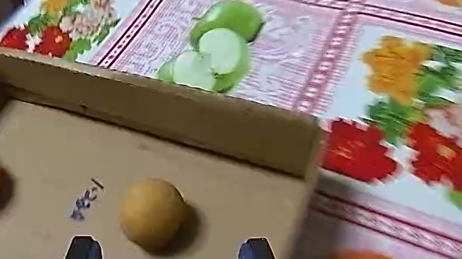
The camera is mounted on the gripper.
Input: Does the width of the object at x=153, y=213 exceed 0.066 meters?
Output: no
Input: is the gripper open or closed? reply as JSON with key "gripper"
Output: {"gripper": "open"}
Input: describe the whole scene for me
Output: A shallow tan cardboard box or tray sits on a tablecloth printed with colorful flowers and green fruit. Inside it is a round brownish-orange object, with part of another at the left edge and some dark markings on the box floor. Two dark gripper tips show at the bottom of the frame.
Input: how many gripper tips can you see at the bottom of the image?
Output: Two gripper tips are visible.
